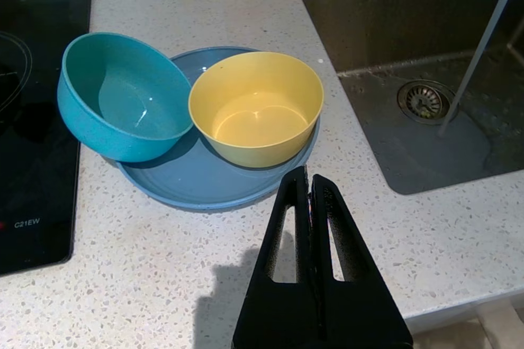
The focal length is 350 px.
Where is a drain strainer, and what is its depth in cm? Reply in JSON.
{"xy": [425, 97], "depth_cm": 61.0}
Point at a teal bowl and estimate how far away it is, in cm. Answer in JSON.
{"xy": [124, 88], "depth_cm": 32.1}
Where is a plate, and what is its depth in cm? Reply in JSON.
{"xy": [188, 178], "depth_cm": 31.5}
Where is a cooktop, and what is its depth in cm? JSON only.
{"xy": [4, 143], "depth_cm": 34.7}
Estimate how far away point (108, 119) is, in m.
0.30
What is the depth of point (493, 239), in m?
0.29
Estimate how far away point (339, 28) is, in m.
0.58
